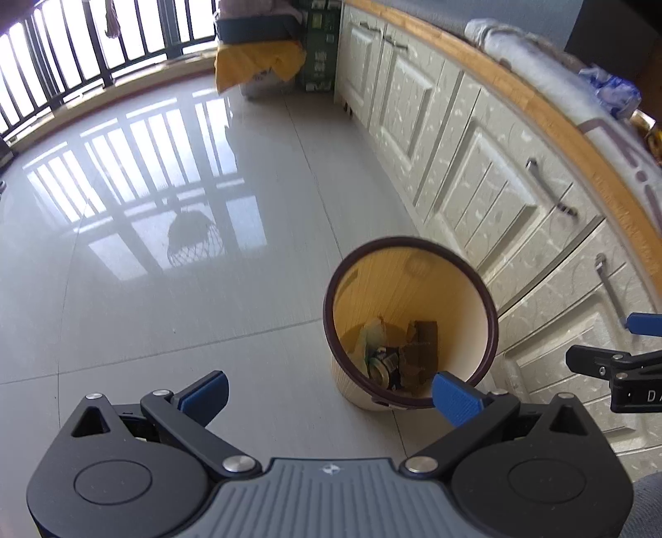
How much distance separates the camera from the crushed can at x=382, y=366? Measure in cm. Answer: Around 53.3 cm
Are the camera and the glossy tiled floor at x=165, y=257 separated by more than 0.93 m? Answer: No
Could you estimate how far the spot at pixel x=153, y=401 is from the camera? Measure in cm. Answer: Around 8.7 cm
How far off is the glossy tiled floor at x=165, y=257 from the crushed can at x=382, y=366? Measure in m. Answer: Around 0.598 m
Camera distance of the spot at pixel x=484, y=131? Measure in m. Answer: Around 0.410 m
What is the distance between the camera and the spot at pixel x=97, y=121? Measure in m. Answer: Around 1.077 m
